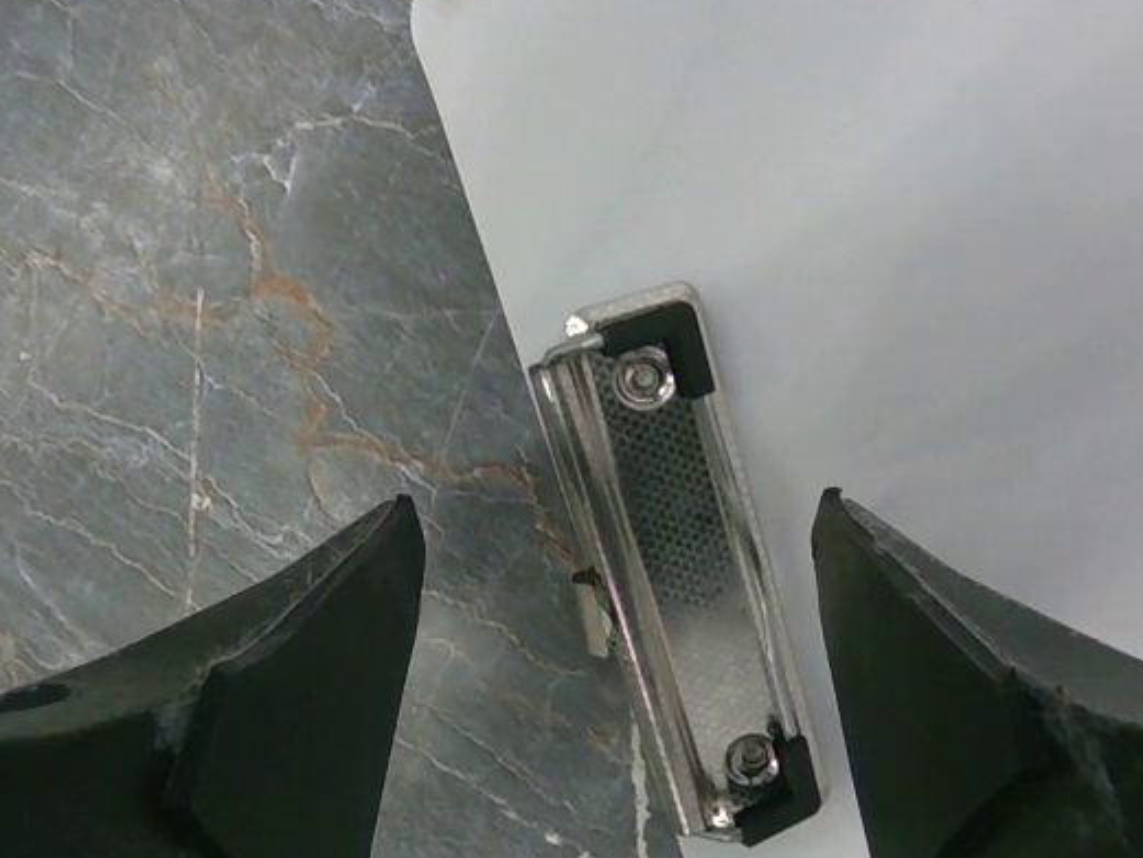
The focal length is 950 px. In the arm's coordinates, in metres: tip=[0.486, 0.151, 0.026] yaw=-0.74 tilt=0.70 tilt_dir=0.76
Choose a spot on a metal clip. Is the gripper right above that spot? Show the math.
Metal clip: at (668, 540)
Spot straight below the gripper: (614, 500)
Error right in the picture ≈ 0.010 m
Error up in the picture ≈ -0.008 m
Picture right, in the arm's axes = (cos(yaw), sin(yaw)) = (cos(-0.74), sin(-0.74)) = (0.738, -0.674)
Picture up, in the arm's axes = (-sin(yaw), cos(yaw)) = (0.674, 0.738)
Move = error right × picture right + error up × picture up = 0.010 × (0.738, -0.674) + (-0.008) × (0.674, 0.738) = (0.002, -0.013) m
New position = tip + move = (0.486, 0.151) + (0.002, -0.013) = (0.488, 0.138) m
Length of the move = √(0.002² + (-0.013)²) = 0.013 m
Lined up (within 0.02 m)? 0.013 < 0.02, so yes
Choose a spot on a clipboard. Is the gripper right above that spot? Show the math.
Clipboard: at (1128, 257)
Spot straight below the gripper: (614, 500)
Error right in the picture ≈ 0.085 m
Error up in the picture ≈ 0.040 m
Picture right, in the arm's axes = (cos(yaw), sin(yaw)) = (cos(-0.74), sin(-0.74)) = (0.738, -0.674)
Picture up, in the arm's axes = (-sin(yaw), cos(yaw)) = (0.674, 0.738)
Move = error right × picture right + error up × picture up = 0.085 × (0.738, -0.674) + 0.040 × (0.674, 0.738) = (0.090, -0.028) m
New position = tip + move = (0.486, 0.151) + (0.090, -0.028) = (0.576, 0.123) m
Length of the move = √(0.090² + (-0.028)²) = 0.094 m
Lined up (within 0.02 m)? 0.094 ≥ 0.02, so no
